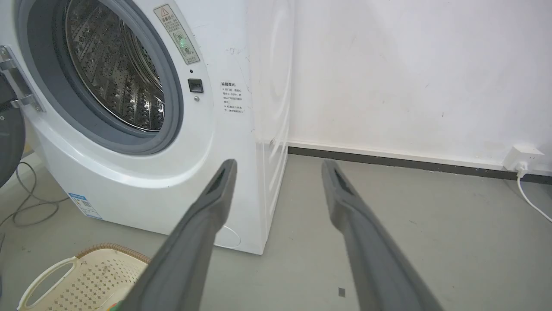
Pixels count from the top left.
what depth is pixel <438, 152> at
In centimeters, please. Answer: 83.0 cm
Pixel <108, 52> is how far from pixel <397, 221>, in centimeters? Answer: 108.7 cm
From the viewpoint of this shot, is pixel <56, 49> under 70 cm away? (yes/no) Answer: yes
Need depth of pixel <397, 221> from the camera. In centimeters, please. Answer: 69.4 cm
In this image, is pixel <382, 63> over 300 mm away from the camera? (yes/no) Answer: yes
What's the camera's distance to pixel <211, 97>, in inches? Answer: 13.6 in
